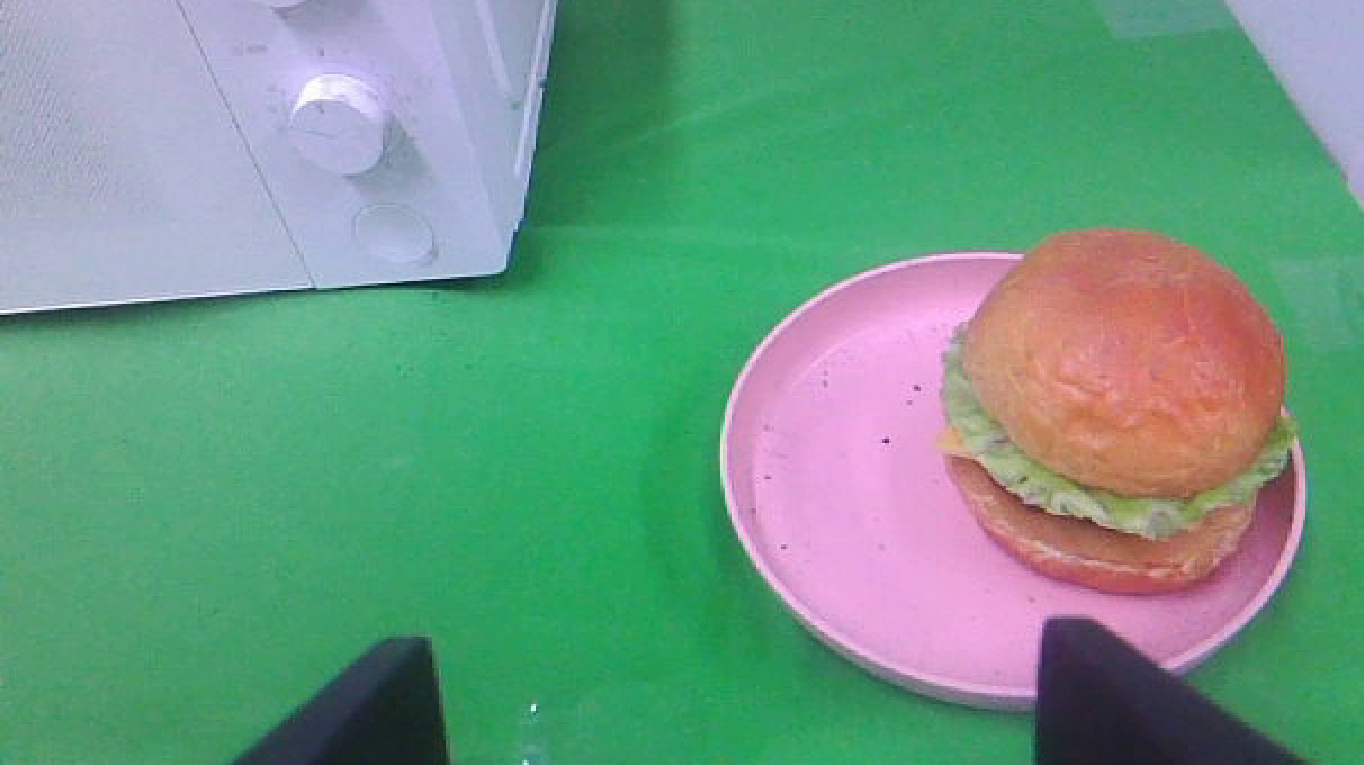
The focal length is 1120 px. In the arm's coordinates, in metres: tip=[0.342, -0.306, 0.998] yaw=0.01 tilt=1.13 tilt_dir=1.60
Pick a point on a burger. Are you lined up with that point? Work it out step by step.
Burger: pixel (1122, 408)
Spot straight below the gripper: below the picture
Error right in the picture: about 0.118 m
Error up in the picture: about 0.170 m
Picture right, in the arm's axes = (cos(yaw), sin(yaw)) = (cos(0.01), sin(0.01)) = (1.000, 0.010)
Picture up, in the arm's axes = (-sin(yaw), cos(yaw)) = (-0.010, 1.000)
Move = error right * picture right + error up * picture up = 0.118 * (1.000, 0.010) + 0.170 * (-0.010, 1.000) = (0.116, 0.171) m
Goal = tip + move = (0.342, -0.306) + (0.116, 0.171) = (0.458, -0.135) m
Distance to move = sqrt(0.116^2 + 0.171^2) = 0.207 m
Lined up (within 0.02 m)? 0.207 >= 0.02, so no
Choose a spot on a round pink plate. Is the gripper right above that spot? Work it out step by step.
Round pink plate: pixel (865, 509)
Spot straight below the gripper: below the picture
Error right in the picture: about 0.053 m
Error up in the picture: about 0.206 m
Picture right, in the arm's axes = (cos(yaw), sin(yaw)) = (cos(0.01), sin(0.01)) = (1.000, 0.010)
Picture up, in the arm's axes = (-sin(yaw), cos(yaw)) = (-0.010, 1.000)
Move = error right * picture right + error up * picture up = 0.053 * (1.000, 0.010) + 0.206 * (-0.010, 1.000) = (0.051, 0.207) m
Goal = tip + move = (0.342, -0.306) + (0.051, 0.207) = (0.393, -0.099) m
Distance to move = sqrt(0.051^2 + 0.207^2) = 0.213 m
Lined up (within 0.02 m)? 0.213 >= 0.02, so no
